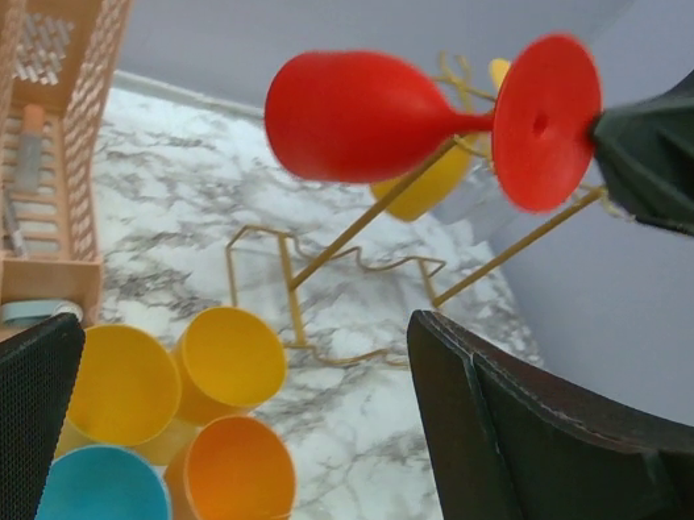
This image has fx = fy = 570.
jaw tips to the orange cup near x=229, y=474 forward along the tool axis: 3 in
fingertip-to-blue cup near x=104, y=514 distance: 12 in
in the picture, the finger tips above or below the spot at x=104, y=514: Above
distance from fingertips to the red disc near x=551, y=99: 7 in
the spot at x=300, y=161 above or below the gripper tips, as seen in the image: Above
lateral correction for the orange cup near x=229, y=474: Left
